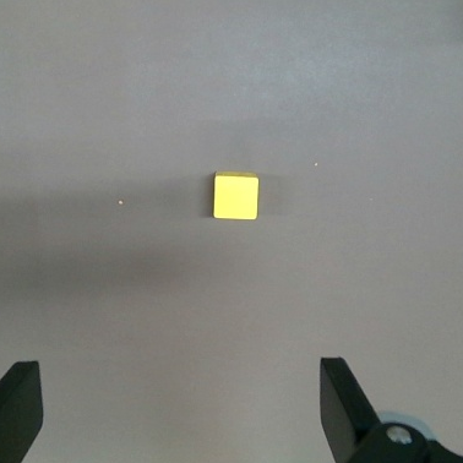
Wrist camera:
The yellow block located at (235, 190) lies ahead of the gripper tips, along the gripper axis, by 38 cm.
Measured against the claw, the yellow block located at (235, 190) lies right.
